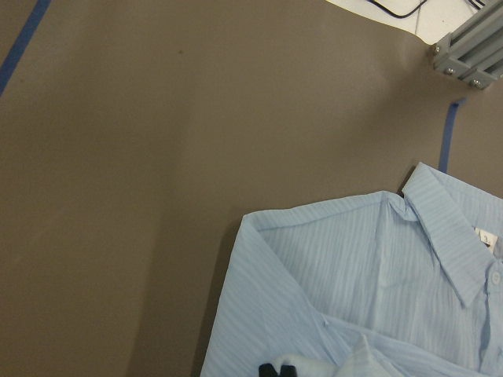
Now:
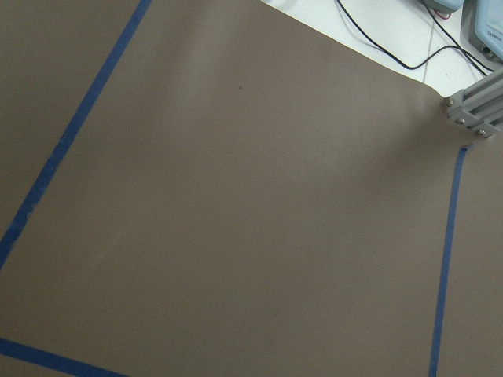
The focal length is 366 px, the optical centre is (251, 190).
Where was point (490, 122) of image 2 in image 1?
[485, 70]
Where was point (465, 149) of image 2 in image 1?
[456, 105]
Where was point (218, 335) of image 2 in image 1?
[160, 336]
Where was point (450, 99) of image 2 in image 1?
[436, 46]
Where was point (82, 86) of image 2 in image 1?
out of view
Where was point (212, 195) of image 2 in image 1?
[149, 178]
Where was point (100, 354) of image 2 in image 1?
[24, 364]
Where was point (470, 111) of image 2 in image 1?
[459, 59]
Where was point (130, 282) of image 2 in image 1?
[54, 283]
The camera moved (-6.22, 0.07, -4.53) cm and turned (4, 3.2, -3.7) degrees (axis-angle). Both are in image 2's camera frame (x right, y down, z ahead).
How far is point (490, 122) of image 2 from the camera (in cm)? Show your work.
Match in image 1: (485, 70)
Lens distortion: small
Without the rotation = (485, 70) rotated by (-4, -3.2, 3.7) degrees = (459, 115)
Parallax in x = 459 - 490 = -31 px
Pixels from centre = 459 - 251 = 208 px
Depth = (focal length * move right - pixels from centre * move ahead) / parallax = (366 * (-6.22) - 208 * (-4.53)) / (-31) = (-2276.52 - (-942.24)) / (-31) = -1334.28 / (-31) = 43.0 cm
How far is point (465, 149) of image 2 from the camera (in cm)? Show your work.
Match in image 1: (456, 105)
Lens distortion: small
Without the rotation = (456, 105) rotated by (-4, -3.2, 3.7) degrees = (432, 146)
Parallax in x = 432 - 465 = -33 px
Pixels from centre = 432 - 251 = 181 px
Depth = (focal length * move right - pixels from centre * move ahead) / parallax = (366 * (-6.22) - 181 * (-4.53)) / (-33) = (-2276.52 - (-819.93)) / (-33) = -1456.59 / (-33) = 44.1 cm
